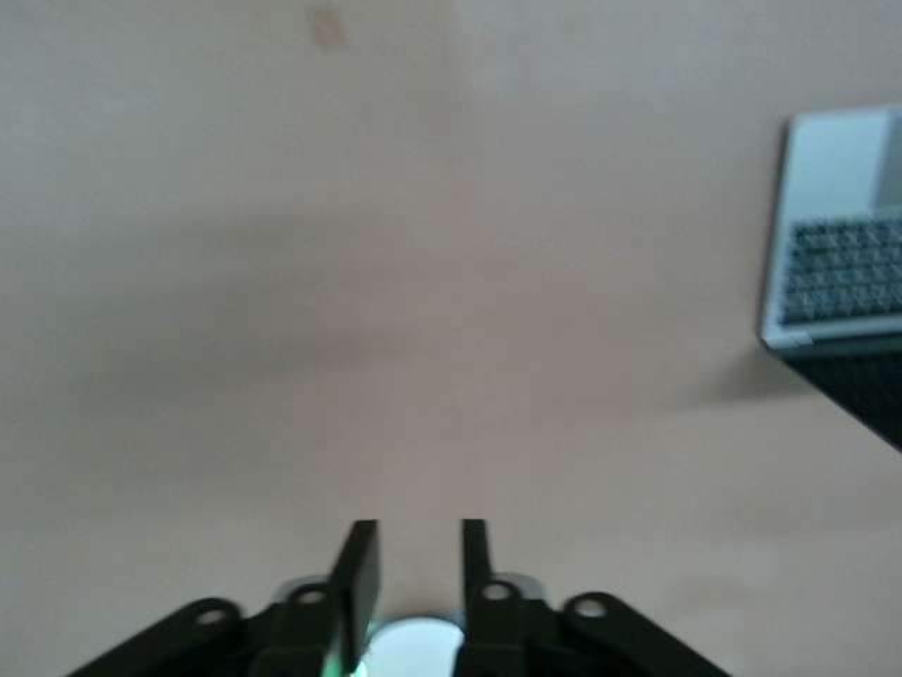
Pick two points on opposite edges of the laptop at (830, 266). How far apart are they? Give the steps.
Real size ≈ 24.0 cm
Endpoints: (830, 112), (830, 397)
Size in pixels = 397 - 112 = 285 px
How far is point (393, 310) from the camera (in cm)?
51.3
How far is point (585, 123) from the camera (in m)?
0.454
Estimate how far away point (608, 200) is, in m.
0.481
